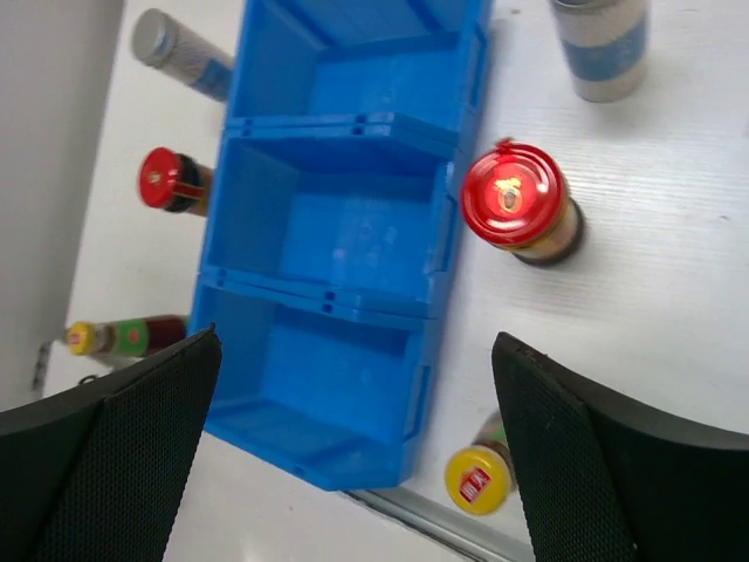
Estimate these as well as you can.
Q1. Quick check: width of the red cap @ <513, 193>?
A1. about 6.4 cm

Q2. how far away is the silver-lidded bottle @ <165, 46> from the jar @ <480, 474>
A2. about 51.4 cm

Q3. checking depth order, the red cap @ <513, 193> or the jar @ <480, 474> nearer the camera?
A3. the jar

